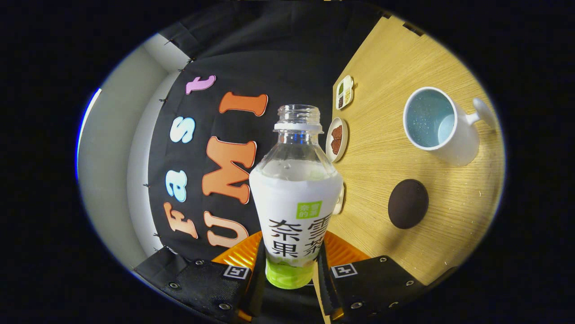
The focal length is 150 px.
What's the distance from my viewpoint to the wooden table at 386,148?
11.1 in.
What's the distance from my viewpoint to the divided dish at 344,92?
20.9 in.
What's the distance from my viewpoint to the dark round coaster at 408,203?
7.1 in.
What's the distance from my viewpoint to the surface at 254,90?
26.9 in.
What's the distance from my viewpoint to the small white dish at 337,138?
21.4 in.
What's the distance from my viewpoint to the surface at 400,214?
7.4 in.
